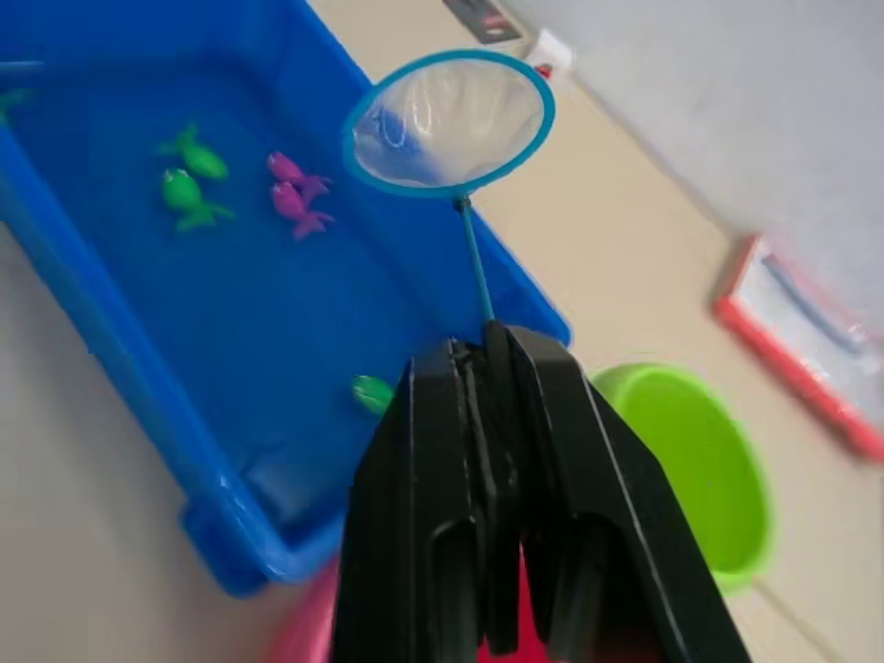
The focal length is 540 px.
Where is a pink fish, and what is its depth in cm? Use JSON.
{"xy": [283, 169], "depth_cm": 31.5}
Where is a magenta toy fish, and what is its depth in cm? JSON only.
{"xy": [290, 203], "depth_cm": 30.8}
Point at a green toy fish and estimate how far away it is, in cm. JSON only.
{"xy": [373, 392], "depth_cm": 27.7}
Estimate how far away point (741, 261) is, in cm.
63.5
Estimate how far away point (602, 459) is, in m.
0.061
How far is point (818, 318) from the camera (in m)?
0.657
